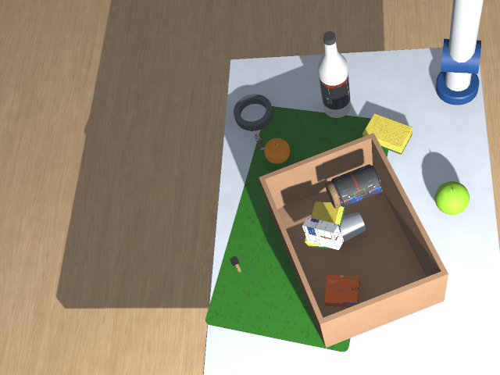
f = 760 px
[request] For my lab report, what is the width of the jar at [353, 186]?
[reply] Somewhere near 7 cm.
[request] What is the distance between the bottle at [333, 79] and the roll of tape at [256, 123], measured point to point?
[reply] Roughly 27 cm.
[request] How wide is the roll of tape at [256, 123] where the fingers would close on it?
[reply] It's about 11 cm across.
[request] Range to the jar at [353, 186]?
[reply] The depth is 179 cm.
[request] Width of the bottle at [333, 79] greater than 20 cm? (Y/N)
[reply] N
